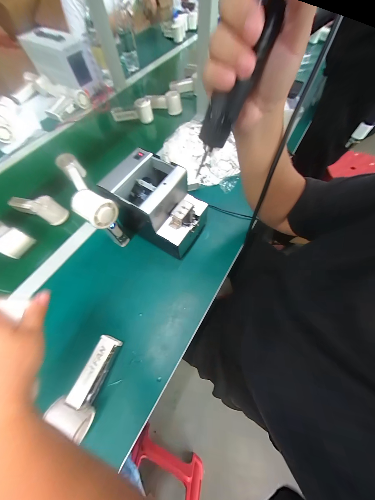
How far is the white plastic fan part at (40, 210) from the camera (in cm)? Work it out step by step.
Endpoints: (12, 197), (66, 220)
Physical size ≈ 15.7 cm
Apparent size = √((66 - 12)² + (220 - 197)²) = 59 px
Focal length ≈ 160 px
Depth = focal length × physical size / apparent size = 160 × 15.7 / 59 = 42.6 cm
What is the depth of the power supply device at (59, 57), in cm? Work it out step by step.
Endpoints: (23, 33), (100, 86)
Physical size ≈ 37.6 cm
Apparent size = √((100 - 23)² + (86 - 33)²) = 93 px
Depth = focal length × physical size / apparent size = 160 × 37.6 / 93 = 64.7 cm
